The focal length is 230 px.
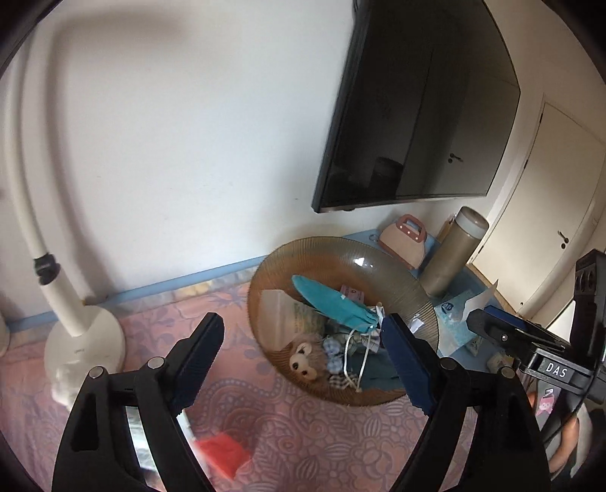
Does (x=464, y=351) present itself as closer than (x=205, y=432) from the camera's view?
No

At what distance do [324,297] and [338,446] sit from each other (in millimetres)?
190

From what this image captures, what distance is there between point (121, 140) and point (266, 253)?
317 millimetres

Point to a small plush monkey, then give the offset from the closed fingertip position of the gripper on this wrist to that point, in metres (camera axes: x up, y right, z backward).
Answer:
[303, 358], offset (-0.076, 0.003, -0.097)

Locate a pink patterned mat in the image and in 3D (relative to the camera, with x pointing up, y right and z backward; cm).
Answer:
(303,435), at (-20.9, 0.3, -20.7)

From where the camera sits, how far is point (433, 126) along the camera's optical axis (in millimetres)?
289

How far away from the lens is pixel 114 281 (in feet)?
0.927

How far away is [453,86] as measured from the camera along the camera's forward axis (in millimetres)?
247

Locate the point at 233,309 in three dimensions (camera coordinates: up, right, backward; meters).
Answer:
(-0.082, -0.098, -0.322)

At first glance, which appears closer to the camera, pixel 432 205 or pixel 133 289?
pixel 133 289

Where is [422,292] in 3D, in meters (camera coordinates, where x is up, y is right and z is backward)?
(-0.061, 0.190, -0.324)

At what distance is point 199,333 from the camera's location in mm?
86

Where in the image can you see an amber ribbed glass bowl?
[397,272]

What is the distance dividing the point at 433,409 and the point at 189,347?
9.0 cm

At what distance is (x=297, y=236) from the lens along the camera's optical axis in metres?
0.456

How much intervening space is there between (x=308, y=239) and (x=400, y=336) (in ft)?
0.919

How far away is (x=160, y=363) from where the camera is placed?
0.216ft

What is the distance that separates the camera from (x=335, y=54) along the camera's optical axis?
23.9 centimetres

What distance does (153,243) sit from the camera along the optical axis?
0.293 metres

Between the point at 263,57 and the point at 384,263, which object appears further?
the point at 384,263

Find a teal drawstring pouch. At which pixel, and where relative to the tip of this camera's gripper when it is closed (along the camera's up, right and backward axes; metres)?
(333,302), offset (-0.026, 0.041, -0.149)
